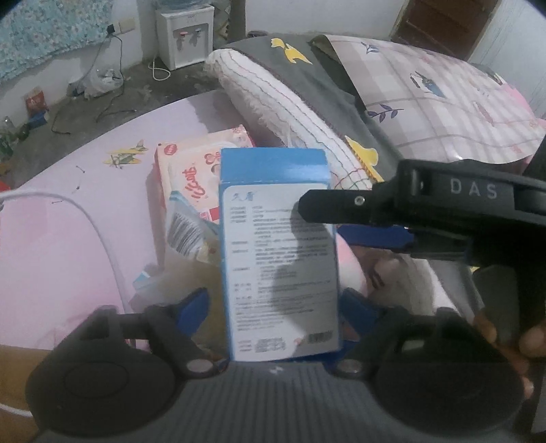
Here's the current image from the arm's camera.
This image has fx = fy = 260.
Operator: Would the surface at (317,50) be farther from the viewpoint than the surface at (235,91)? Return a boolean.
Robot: true
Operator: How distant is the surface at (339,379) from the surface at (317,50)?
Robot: 46.6 cm
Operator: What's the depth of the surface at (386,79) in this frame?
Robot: 31.3 cm
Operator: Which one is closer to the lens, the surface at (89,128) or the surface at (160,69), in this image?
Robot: the surface at (89,128)
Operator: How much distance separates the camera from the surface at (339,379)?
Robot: 5.5 cm
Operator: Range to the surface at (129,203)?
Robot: 27.4 cm
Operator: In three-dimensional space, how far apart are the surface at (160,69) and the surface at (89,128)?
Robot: 53.4 cm
